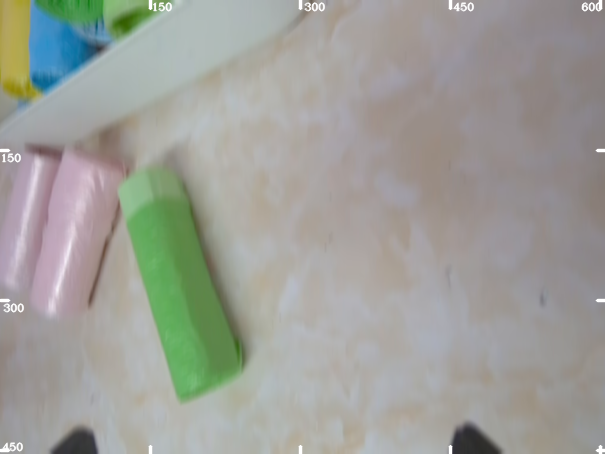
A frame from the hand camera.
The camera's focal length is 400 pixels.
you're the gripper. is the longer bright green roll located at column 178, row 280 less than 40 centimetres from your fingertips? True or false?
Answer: true
